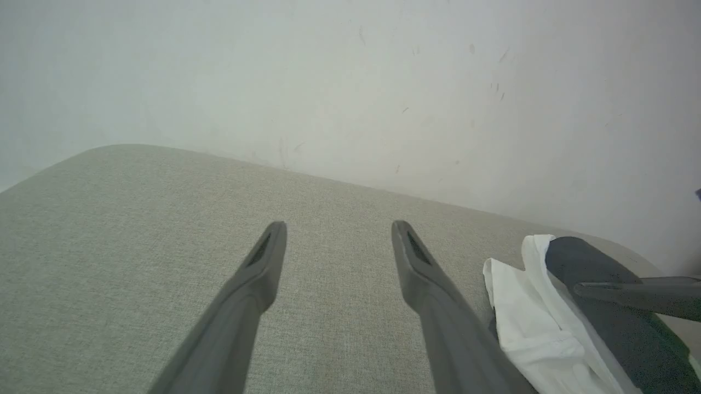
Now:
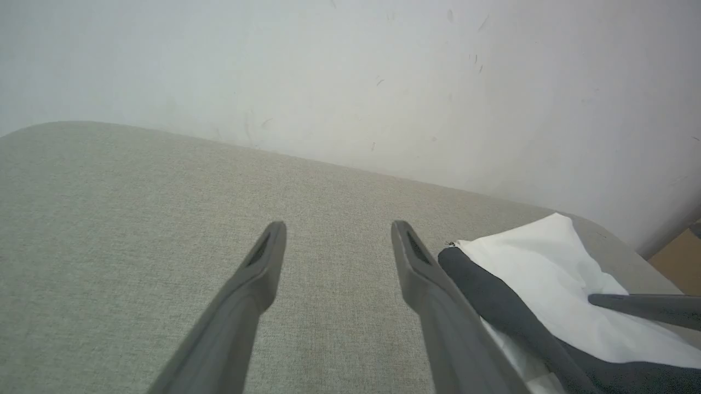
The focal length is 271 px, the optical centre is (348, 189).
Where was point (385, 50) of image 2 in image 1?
[410, 80]
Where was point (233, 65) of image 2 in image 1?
[271, 96]
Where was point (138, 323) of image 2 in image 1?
[198, 320]
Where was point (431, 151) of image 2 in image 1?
[455, 174]
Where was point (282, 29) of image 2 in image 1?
[316, 64]
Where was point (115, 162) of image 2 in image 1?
[171, 180]
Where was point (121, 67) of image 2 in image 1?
[174, 97]
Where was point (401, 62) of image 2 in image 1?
[425, 91]
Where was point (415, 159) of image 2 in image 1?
[439, 181]
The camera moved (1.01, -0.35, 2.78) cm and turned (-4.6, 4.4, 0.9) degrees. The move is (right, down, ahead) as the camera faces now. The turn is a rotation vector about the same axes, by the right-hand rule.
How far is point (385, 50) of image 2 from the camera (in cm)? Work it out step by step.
In image 1: (410, 80)
Lens distortion: small
Corrected for the turn = (410, 80) rotated by (4.6, -4.4, -0.9) degrees = (388, 55)
Shift in y = 55 - 50 = 5 px, too small to triangulate
Depth by eye ≈ 48.1 cm
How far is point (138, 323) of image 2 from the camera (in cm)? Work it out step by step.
In image 1: (198, 320)
Lens distortion: too large to triangulate
Depth by eye ≈ 17.2 cm
